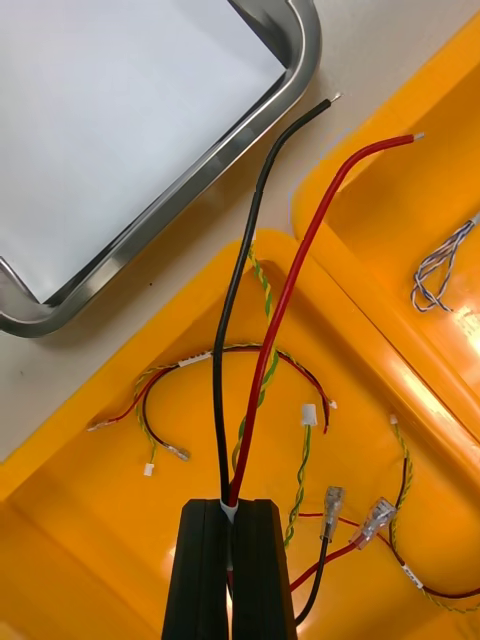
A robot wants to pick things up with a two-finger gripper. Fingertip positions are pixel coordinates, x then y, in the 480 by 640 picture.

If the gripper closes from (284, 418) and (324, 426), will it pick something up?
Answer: Yes

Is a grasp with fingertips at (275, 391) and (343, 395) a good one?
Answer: No

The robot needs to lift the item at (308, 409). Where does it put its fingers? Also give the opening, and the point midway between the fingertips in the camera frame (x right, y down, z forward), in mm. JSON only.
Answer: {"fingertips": [[269, 435], [344, 433]], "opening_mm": 53, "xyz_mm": [53, 81, 278]}

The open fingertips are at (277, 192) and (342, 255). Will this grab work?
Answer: Yes

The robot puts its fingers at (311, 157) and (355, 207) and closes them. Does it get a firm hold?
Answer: Yes

